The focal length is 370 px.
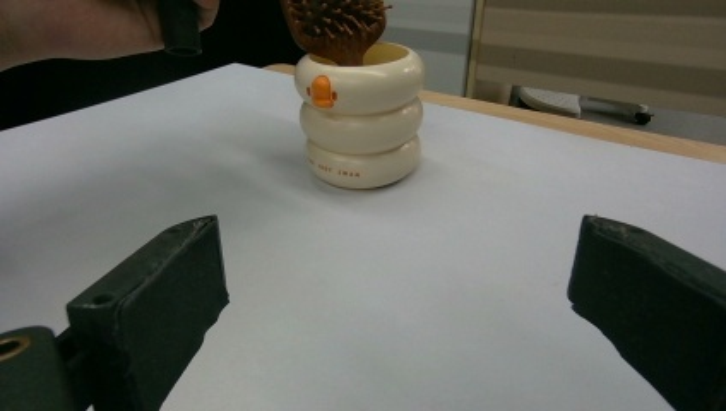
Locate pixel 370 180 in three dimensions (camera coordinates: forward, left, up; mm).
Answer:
(298, -7, 20)

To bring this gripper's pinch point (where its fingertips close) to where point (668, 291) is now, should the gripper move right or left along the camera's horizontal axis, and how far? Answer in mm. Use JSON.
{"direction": "right", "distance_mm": 47}

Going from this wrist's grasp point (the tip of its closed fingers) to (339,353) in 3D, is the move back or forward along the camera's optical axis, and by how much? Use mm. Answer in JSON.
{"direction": "forward", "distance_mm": 77}

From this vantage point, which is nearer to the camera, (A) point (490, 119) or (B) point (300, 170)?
(B) point (300, 170)

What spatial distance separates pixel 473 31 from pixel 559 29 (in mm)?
293

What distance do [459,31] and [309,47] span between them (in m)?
1.29

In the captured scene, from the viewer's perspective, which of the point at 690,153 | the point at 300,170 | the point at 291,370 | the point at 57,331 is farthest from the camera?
the point at 690,153

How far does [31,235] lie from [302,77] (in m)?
0.23

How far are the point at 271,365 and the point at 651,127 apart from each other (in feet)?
6.95

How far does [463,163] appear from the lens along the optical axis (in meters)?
0.34

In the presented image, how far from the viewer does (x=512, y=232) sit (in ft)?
0.85

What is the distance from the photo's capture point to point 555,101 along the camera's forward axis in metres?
1.78

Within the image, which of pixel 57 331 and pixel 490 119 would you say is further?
pixel 490 119

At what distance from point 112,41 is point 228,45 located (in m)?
1.03

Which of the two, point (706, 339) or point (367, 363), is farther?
point (367, 363)

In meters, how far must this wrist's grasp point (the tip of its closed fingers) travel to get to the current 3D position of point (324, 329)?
0.11

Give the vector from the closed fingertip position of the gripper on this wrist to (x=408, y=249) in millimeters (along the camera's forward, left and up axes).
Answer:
(139, -22, -23)

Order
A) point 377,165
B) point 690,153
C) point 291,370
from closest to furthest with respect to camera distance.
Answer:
point 291,370 → point 377,165 → point 690,153

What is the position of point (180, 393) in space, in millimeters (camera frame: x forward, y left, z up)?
(175, 86, -89)

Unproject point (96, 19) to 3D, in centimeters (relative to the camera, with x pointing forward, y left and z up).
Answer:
(23.6, 17.0, 11.9)

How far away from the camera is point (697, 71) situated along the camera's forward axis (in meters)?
1.07

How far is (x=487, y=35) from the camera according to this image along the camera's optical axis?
1369 mm

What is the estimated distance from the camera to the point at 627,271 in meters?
0.08

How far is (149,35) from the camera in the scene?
256 mm

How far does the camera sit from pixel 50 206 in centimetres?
30.9

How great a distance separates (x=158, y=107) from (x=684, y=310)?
1.835ft

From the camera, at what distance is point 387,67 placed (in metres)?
0.26
